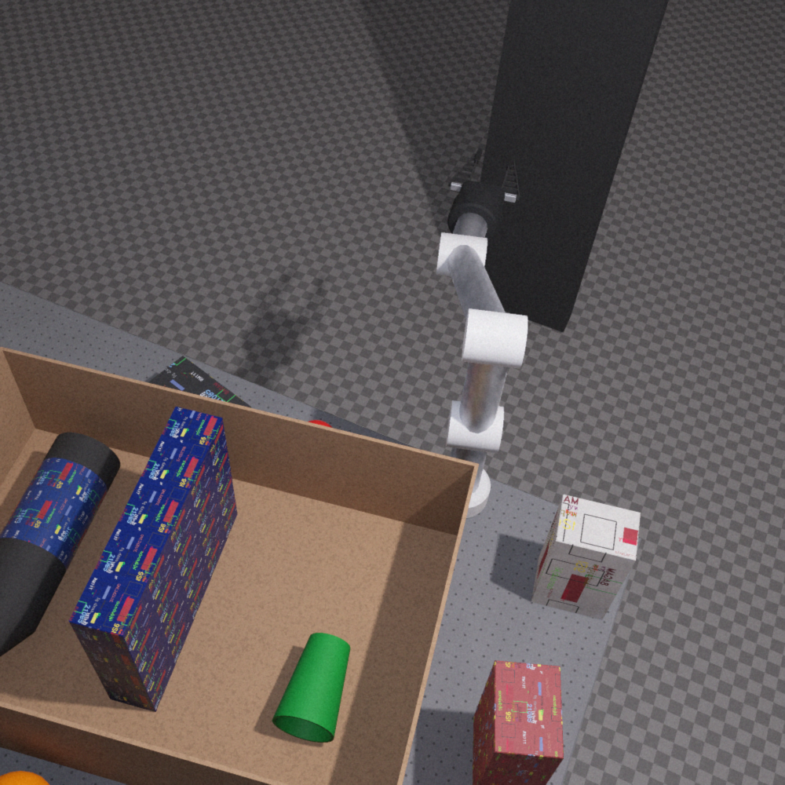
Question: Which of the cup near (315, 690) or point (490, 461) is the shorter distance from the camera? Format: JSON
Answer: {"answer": "cup near (315, 690)"}

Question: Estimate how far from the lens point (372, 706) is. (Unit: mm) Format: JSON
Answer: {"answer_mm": 1091}

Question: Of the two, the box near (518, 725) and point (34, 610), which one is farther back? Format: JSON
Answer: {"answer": "point (34, 610)"}

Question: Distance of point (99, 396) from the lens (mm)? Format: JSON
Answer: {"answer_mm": 1189}

